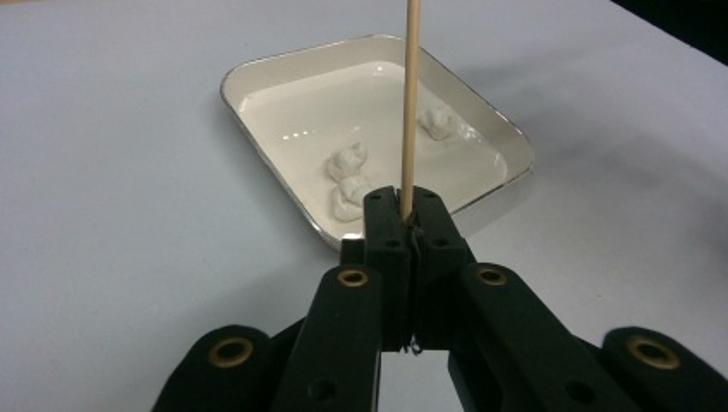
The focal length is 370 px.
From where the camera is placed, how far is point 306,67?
0.827ft

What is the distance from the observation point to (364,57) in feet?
0.903

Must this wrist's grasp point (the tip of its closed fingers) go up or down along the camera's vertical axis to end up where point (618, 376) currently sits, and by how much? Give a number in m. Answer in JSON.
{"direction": "down", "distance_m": 0.018}

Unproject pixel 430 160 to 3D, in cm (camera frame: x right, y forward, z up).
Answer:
(4.0, 22.9, 2.8)

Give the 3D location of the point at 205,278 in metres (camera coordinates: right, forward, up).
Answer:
(-0.070, 0.163, -0.032)

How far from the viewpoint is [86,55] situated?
0.773 feet

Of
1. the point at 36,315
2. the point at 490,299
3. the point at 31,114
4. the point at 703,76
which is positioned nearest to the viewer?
the point at 490,299

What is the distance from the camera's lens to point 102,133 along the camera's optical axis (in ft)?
0.659

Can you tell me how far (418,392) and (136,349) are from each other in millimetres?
111

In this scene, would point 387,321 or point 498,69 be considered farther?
point 498,69

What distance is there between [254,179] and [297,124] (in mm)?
49

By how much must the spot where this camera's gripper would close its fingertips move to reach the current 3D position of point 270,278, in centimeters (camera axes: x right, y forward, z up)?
(-5.2, 5.4, -2.5)

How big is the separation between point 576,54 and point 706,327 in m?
0.261

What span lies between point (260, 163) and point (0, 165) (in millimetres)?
121

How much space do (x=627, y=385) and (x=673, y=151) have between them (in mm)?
311

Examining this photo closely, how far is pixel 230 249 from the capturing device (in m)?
0.173

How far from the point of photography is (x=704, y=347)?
0.609 feet

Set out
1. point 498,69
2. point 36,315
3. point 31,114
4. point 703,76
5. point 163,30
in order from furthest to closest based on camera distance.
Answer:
point 703,76
point 498,69
point 163,30
point 31,114
point 36,315

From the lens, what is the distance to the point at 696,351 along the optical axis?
18.3 cm

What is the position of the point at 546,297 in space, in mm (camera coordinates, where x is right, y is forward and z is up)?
(92, 187, -46)

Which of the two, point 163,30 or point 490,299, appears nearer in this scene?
point 490,299

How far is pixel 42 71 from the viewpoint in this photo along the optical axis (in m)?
0.221

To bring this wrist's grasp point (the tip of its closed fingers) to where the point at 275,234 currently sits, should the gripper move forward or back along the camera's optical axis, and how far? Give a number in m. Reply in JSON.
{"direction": "forward", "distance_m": 0.068}

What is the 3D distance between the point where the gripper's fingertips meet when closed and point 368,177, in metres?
0.101

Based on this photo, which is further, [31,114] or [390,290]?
[31,114]

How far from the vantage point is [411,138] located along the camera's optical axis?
0.098 m

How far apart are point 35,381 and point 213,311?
61 mm
